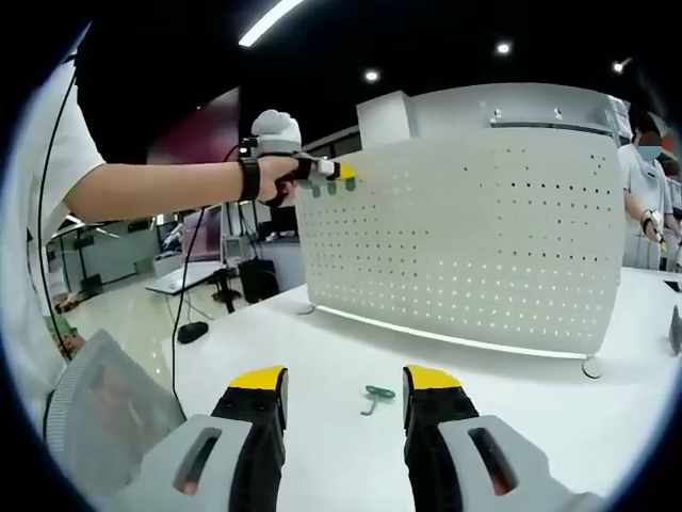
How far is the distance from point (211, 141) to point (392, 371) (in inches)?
33.55

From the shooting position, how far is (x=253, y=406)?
0.07 metres

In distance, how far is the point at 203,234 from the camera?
0.80m

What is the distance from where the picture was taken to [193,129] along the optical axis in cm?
59.9

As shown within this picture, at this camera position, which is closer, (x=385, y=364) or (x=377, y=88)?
(x=385, y=364)

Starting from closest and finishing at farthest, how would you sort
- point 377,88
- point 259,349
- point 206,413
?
1. point 206,413
2. point 259,349
3. point 377,88

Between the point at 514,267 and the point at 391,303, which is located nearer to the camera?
the point at 514,267

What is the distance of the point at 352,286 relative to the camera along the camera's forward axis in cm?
51.2

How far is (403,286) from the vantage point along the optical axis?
16.69 inches

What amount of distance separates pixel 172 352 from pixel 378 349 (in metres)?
0.48

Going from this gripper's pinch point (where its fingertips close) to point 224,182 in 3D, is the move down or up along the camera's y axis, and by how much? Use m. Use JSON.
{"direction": "up", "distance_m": 0.157}

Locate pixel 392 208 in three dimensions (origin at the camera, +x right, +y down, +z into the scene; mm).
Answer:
(88, -101, 397)

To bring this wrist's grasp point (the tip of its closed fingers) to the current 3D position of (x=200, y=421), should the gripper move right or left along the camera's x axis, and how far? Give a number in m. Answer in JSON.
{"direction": "left", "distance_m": 0.059}

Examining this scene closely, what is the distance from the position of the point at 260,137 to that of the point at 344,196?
0.737ft

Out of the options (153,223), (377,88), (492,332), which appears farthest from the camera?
(153,223)

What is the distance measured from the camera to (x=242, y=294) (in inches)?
124.01

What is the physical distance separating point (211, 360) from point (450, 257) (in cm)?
50.3

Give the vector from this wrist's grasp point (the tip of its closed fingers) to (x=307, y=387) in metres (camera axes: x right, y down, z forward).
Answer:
(-0.069, 0.138, 0.183)

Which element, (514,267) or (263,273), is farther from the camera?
(263,273)

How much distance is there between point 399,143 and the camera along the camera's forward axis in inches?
13.84

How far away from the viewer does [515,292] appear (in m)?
0.28

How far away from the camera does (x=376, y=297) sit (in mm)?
473

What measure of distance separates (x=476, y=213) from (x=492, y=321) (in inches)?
7.25

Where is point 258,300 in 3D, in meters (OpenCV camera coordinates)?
(-1.097, 0.466, 2.700)

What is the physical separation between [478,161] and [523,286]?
20.7 centimetres

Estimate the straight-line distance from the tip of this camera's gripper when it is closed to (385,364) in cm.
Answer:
25.8

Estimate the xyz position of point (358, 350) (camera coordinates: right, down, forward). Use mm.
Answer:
(26, 163, 401)
